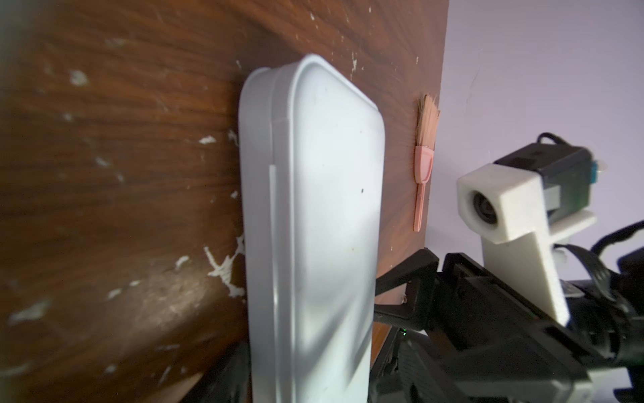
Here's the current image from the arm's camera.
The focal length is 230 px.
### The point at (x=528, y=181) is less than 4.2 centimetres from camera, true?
No

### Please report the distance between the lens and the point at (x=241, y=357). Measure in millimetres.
Maybe 89 millimetres.

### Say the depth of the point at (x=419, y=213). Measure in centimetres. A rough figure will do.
It's about 41 centimetres away.

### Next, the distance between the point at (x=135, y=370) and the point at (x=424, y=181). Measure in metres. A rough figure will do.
Estimated: 0.41 metres.

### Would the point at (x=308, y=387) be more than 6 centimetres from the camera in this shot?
Yes

